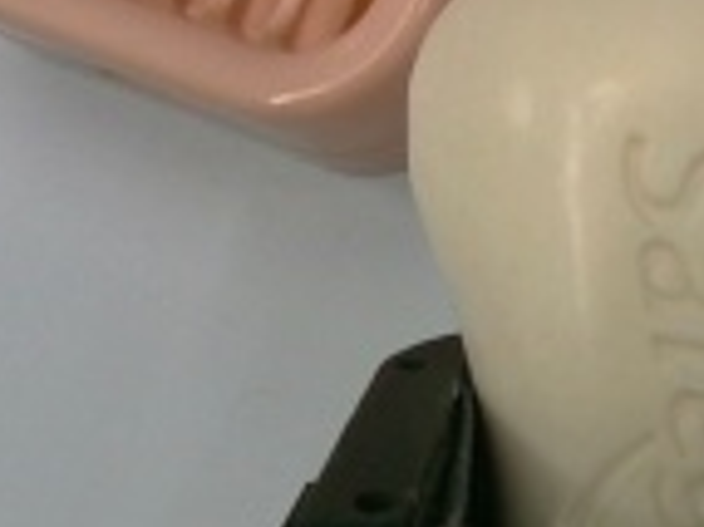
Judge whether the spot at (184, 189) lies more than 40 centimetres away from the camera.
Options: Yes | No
No
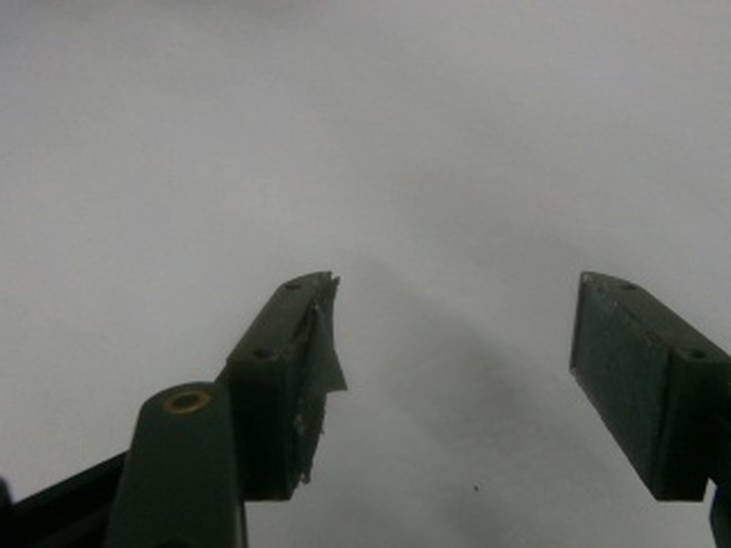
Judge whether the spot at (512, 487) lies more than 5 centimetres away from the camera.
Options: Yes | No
Yes
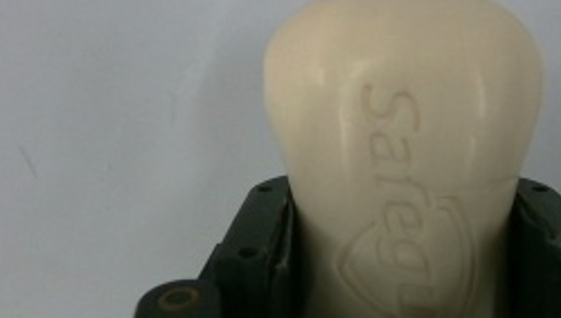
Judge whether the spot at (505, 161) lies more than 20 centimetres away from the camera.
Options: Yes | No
No
